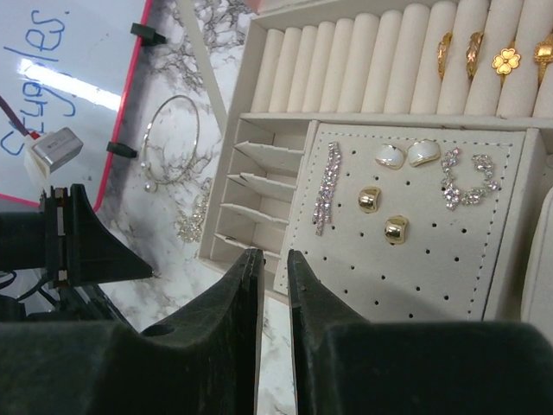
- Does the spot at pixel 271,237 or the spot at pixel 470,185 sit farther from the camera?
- the spot at pixel 271,237
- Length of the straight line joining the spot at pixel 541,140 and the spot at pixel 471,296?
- 2.7in
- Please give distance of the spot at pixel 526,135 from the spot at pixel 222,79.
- 12.5in
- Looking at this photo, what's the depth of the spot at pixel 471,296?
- 5.6in
